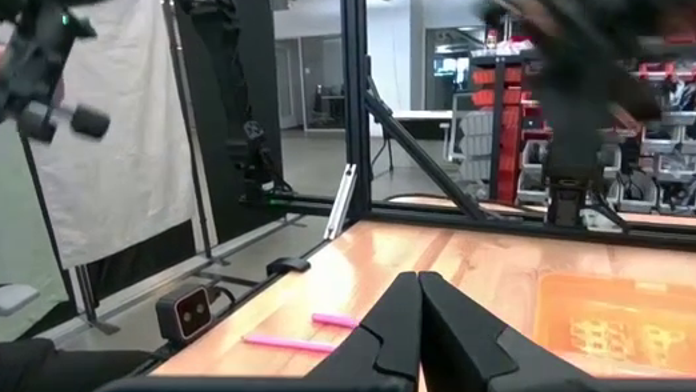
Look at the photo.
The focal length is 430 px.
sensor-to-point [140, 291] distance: 2.33 metres
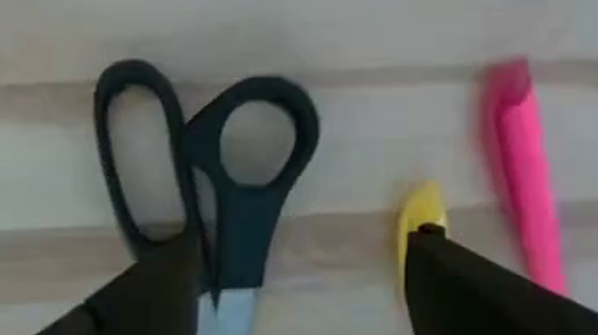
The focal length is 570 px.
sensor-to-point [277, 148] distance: 0.19 metres
